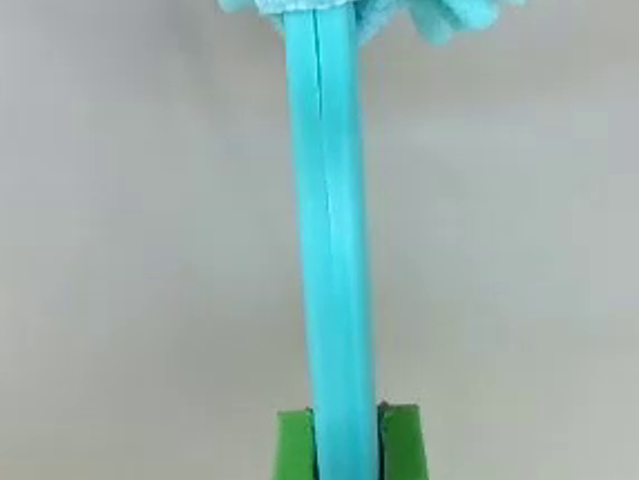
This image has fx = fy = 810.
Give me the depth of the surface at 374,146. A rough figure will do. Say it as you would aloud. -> Thirty-three centimetres.
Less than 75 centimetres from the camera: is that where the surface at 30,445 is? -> Yep.
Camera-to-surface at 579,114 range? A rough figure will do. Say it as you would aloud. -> Thirty-three centimetres.
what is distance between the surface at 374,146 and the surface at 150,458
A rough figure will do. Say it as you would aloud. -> Seventeen centimetres.
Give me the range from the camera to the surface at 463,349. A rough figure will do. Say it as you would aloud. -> Thirty-four centimetres.
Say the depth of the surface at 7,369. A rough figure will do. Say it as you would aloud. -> Thirty-four centimetres.
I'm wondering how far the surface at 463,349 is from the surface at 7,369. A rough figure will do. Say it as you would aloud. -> Twenty centimetres.
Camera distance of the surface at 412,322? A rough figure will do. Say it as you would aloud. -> Thirty-four centimetres.
